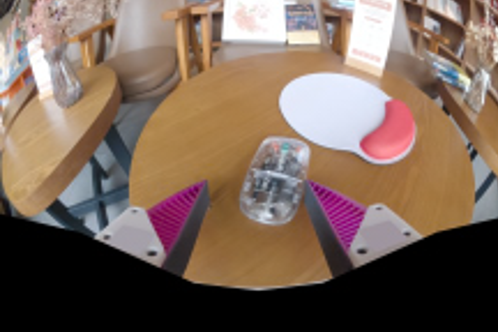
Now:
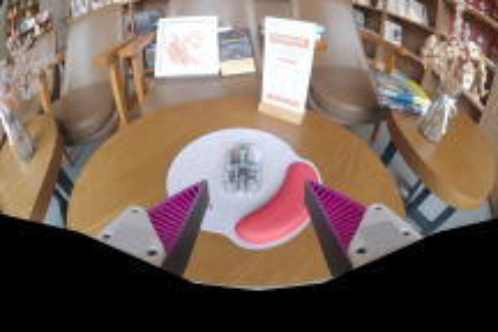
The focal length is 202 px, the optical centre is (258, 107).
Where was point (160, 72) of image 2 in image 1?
[227, 36]
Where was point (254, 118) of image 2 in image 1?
[342, 69]
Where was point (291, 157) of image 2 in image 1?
[384, 97]
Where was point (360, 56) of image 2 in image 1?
[408, 43]
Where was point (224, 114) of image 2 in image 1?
[315, 63]
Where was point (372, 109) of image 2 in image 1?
[423, 85]
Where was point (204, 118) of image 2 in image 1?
[297, 64]
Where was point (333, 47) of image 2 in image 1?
hidden
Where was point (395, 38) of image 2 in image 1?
[434, 33]
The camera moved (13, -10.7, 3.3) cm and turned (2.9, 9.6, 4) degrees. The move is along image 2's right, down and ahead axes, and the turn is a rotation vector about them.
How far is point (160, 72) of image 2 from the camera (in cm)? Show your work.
Match in image 1: (227, 36)
Lens distortion: too large to triangulate
Depth by eye ≈ 82.5 cm
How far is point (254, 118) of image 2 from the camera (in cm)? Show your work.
Match in image 1: (342, 69)
Lens distortion: too large to triangulate
Depth by eye ≈ 45.5 cm
